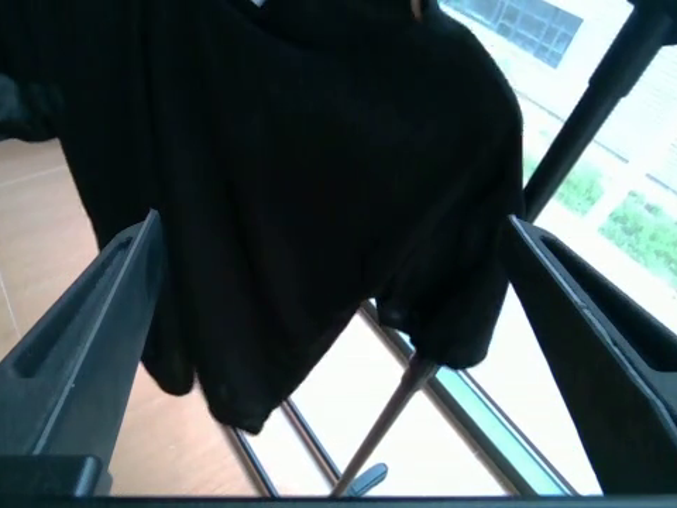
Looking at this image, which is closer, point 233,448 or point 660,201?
point 660,201

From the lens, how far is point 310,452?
3.814 ft

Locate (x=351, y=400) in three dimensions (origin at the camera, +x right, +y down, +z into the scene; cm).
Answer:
(3.0, 40.3, 126.2)

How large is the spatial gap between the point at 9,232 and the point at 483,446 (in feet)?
5.225

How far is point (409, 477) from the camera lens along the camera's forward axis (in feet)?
3.835

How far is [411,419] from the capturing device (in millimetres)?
1251

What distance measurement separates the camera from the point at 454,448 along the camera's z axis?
4.042ft

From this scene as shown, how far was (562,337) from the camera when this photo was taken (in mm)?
120

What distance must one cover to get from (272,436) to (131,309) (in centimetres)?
115.0

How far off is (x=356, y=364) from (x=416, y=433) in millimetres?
243

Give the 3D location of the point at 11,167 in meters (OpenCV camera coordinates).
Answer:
(-1.244, -0.331, 1.615)

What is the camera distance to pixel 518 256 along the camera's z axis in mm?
144

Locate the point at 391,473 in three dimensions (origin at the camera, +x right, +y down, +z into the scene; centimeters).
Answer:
(12.9, 55.6, 116.5)

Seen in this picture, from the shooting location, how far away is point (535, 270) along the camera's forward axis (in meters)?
0.131

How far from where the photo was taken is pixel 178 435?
1136 millimetres

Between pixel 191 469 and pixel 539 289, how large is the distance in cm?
117.4

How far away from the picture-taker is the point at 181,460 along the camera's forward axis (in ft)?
3.616

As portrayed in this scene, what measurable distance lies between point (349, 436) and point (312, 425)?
10.0 cm

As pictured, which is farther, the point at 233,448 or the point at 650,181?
the point at 233,448

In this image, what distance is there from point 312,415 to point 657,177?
36.35 inches
